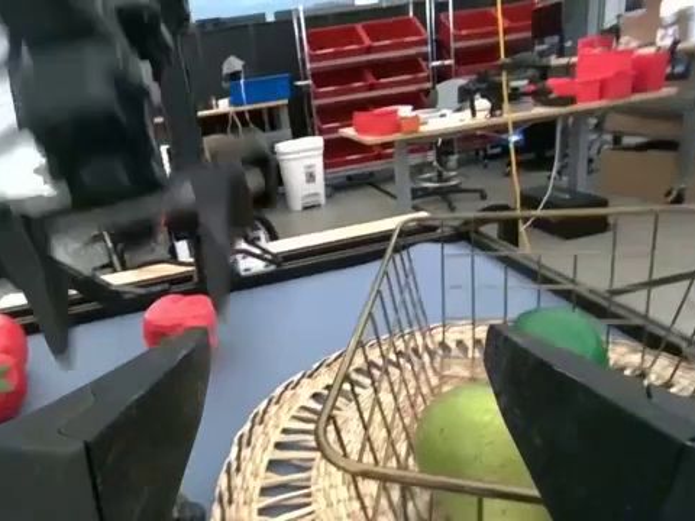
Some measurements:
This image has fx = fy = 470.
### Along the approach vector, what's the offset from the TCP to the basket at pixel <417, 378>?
23.3 centimeters

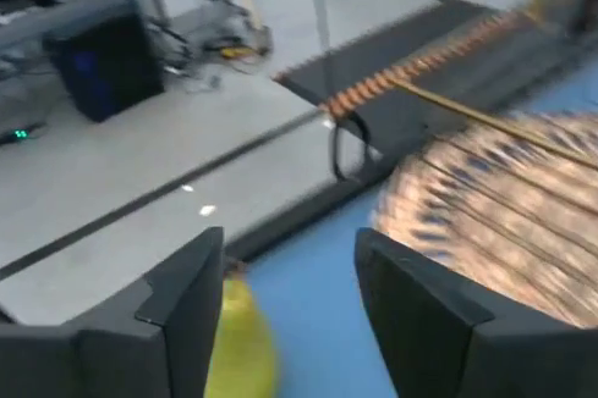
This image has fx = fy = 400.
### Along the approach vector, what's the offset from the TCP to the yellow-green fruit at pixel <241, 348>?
7.3 centimeters

